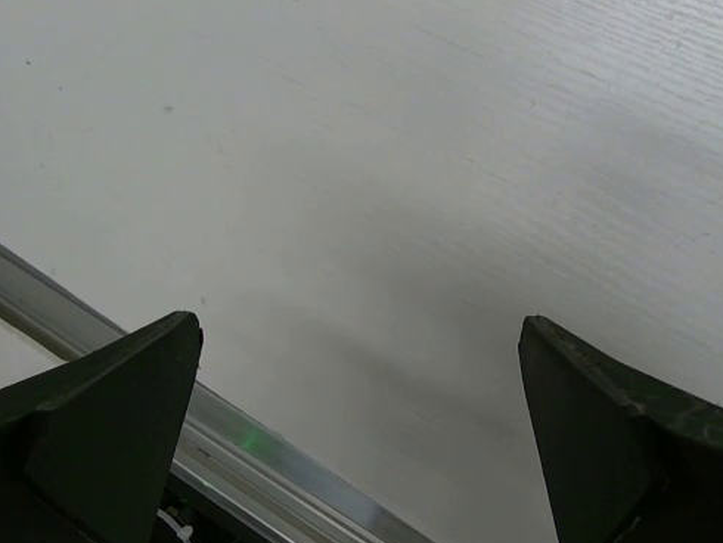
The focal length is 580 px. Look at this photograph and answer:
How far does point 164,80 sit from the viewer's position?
30.7 centimetres

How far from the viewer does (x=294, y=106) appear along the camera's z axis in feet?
0.921

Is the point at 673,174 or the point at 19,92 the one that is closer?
the point at 673,174

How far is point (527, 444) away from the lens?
267 millimetres

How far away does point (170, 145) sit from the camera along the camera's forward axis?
31.3 cm

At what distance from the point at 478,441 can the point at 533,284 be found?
8.2 centimetres

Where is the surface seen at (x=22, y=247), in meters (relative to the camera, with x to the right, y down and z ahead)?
(-0.215, -0.016, 0.370)

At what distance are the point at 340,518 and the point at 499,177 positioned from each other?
8.27 inches

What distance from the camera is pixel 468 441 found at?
0.913 ft

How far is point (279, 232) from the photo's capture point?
0.297 meters

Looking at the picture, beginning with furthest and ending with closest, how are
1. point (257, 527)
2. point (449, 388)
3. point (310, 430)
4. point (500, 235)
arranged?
point (257, 527) > point (310, 430) > point (449, 388) > point (500, 235)

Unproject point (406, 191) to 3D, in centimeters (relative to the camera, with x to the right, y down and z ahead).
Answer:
(2.1, -3.7, 26.7)

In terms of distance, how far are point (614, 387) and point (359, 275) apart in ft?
0.645

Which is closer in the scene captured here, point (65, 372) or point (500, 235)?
point (65, 372)

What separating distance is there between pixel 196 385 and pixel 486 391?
0.172 meters

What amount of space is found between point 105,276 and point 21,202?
0.077 m

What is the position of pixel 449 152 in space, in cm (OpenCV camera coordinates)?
(3.9, -5.3, 25.6)

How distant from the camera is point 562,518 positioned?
114 mm

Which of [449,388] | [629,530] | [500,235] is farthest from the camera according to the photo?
[449,388]

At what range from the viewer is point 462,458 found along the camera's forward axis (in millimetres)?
281

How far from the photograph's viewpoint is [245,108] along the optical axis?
11.47 inches

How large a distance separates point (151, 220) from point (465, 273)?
0.180 meters

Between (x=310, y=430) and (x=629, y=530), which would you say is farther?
(x=310, y=430)
